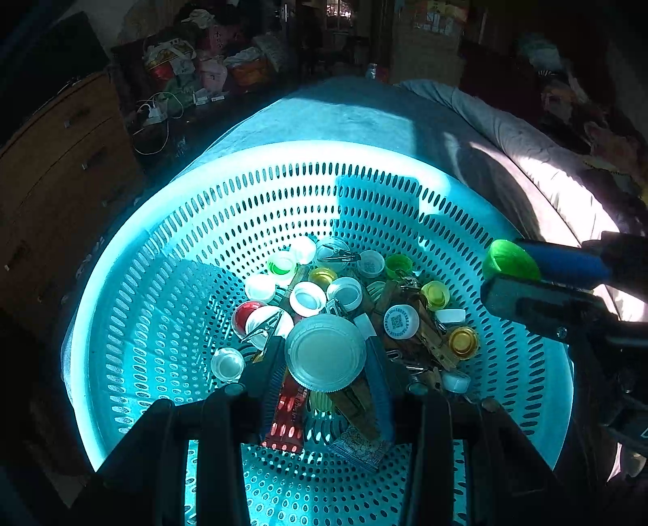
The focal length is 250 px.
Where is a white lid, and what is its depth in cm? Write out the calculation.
Location: (325, 346)
Edge pixels: (325, 313), (325, 392)
Size in pixels = 392 − 313 = 79 px
Actual size ≈ 4.0 cm
Distance from the camera = focal length × actual size / size in pixels = 250 × 4.0 / 79 = 12.7 cm
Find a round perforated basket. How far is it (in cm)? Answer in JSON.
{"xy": [163, 293], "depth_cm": 17.5}
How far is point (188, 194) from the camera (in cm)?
18.2
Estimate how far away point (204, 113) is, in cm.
87.1
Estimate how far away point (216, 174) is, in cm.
19.6
